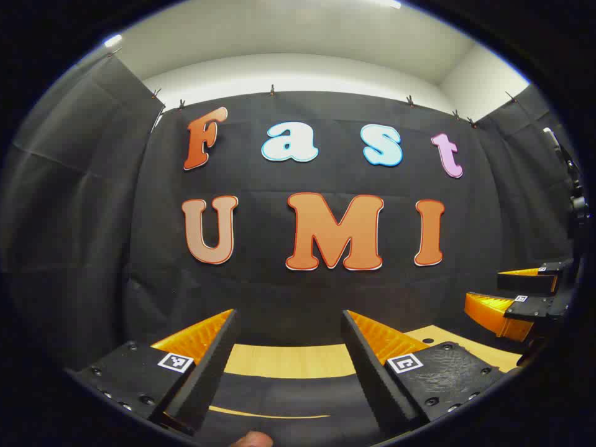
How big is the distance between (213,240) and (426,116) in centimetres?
135.3

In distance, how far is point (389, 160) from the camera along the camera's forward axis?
0.791 meters

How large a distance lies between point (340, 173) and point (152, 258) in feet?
3.153

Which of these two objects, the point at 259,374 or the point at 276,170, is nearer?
the point at 259,374

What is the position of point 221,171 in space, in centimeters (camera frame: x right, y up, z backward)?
(-32.7, 25.8, -78.6)

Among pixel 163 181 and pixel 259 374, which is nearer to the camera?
pixel 259 374

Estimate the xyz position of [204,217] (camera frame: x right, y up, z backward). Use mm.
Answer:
(-390, 32, -770)

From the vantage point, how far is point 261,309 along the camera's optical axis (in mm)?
762

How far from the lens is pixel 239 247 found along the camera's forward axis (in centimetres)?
77.2

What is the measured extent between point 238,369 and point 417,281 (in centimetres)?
85.5

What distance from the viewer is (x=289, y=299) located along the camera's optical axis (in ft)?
2.527

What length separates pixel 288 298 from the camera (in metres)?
0.770

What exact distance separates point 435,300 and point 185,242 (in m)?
1.263

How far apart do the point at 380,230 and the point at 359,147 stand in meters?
0.431

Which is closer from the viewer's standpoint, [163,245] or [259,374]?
[259,374]

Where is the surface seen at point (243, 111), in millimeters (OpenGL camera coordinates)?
(-262, 629, -811)

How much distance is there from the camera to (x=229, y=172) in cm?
78.7

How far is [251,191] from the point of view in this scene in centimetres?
78.6

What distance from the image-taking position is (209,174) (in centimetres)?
78.2

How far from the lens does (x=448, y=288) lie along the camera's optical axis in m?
0.780

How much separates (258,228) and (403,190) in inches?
25.92
